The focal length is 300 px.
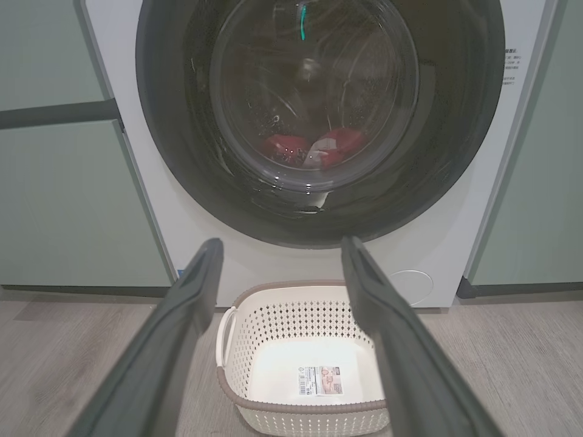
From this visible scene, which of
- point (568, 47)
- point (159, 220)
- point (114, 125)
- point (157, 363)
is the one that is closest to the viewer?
point (157, 363)

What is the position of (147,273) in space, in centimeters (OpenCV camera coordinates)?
(-33.7, 12.8, 68.7)

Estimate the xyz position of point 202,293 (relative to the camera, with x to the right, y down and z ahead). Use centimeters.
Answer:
(-2.7, 2.3, 9.0)

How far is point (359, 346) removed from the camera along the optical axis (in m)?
0.627

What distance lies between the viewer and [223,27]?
16.65 inches

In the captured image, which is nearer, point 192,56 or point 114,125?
point 192,56

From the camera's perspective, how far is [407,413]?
0.177 feet

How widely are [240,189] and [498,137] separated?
16.65 inches

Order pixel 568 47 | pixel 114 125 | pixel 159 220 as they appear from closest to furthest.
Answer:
pixel 568 47
pixel 114 125
pixel 159 220

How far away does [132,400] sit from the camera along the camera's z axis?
61 mm

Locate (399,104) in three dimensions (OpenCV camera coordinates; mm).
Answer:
(169, -178, 468)

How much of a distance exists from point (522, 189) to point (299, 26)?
46.8 cm

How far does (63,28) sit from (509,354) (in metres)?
0.990

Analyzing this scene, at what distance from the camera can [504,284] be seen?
0.651 metres

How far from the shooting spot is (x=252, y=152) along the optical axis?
53.8cm

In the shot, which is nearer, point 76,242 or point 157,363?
point 157,363

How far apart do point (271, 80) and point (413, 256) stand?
42.2cm

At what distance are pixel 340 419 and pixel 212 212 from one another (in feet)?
1.266

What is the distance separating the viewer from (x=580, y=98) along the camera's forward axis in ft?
1.439

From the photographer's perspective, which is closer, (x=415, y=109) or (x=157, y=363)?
(x=157, y=363)

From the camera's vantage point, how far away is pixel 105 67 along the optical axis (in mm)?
451

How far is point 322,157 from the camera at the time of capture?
1.903 feet

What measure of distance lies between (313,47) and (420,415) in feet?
1.595
